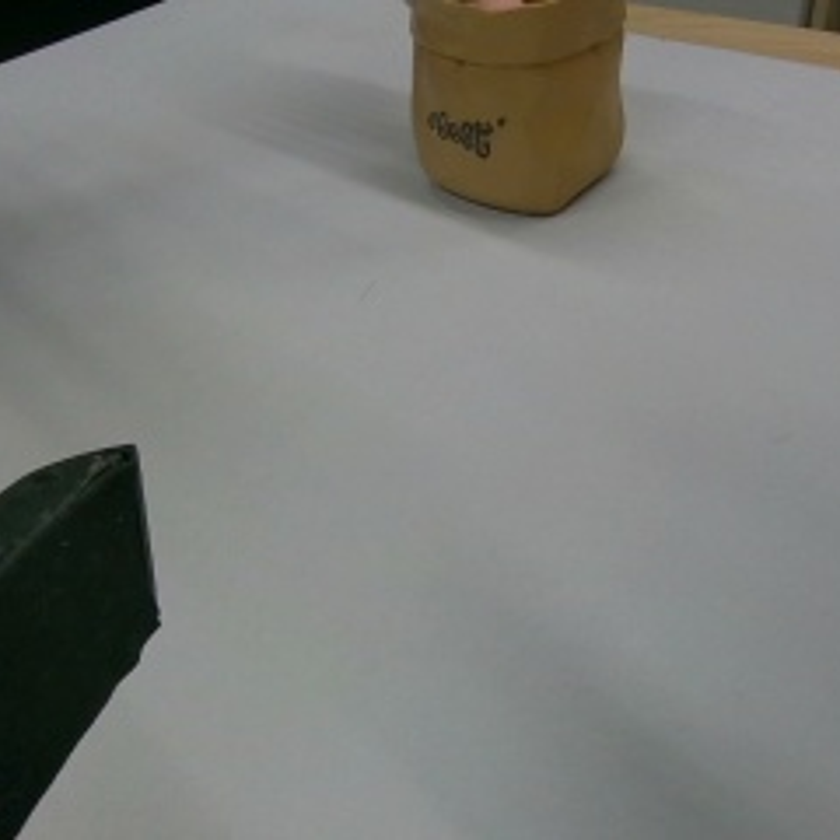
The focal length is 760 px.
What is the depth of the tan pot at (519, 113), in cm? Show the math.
Physical size ≈ 7.8 cm
Opposite edges: (414, 106), (621, 106)
Size in pixels = 621 − 414 = 207 px
Distance = focal length × physical size ÷ size in pixels = 760 × 7.8 ÷ 207 = 28.6 cm
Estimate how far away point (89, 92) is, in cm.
47.0
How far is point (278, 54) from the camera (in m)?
0.473
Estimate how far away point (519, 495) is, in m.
0.199
